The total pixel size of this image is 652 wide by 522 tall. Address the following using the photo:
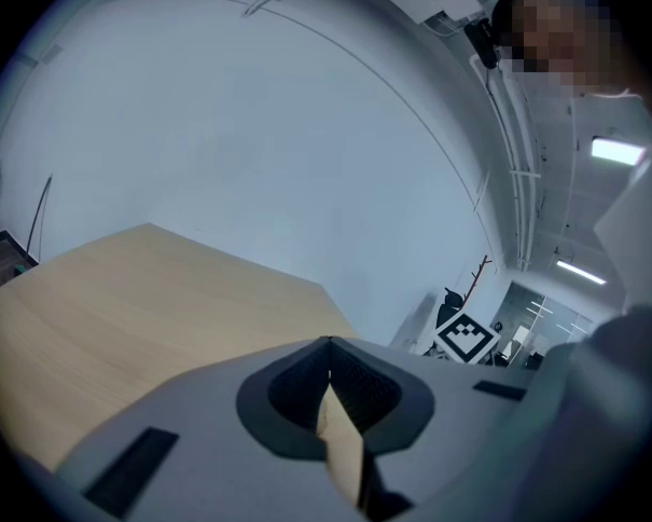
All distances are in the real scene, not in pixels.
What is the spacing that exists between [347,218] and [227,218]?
0.613 meters

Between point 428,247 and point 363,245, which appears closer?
point 363,245

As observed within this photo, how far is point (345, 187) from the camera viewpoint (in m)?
0.816

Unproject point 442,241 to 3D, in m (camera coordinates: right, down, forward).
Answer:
(1.058, -0.176, 1.290)

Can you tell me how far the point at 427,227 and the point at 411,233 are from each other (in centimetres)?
19.2

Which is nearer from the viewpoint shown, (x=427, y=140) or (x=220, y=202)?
(x=220, y=202)

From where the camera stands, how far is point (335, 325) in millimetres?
593

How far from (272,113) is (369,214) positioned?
0.732m

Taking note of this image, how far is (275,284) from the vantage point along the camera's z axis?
677mm

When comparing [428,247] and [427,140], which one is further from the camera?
[428,247]

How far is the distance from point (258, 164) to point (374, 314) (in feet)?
4.186

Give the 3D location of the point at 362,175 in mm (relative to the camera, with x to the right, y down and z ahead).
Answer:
(204, -476, 826)

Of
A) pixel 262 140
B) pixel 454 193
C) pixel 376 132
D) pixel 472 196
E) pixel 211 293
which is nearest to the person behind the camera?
pixel 211 293

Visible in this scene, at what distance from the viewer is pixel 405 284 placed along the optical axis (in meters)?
1.274

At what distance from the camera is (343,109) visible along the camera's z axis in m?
0.655

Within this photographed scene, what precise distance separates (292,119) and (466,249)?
6.817 feet

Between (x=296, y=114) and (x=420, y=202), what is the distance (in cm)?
97.2

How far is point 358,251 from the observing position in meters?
0.988

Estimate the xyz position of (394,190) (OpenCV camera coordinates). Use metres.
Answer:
(0.436, -0.445, 0.931)

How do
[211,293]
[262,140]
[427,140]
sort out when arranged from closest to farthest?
[211,293], [262,140], [427,140]

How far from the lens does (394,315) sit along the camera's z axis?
1377 mm

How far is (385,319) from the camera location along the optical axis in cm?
134.2

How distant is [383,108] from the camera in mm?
713
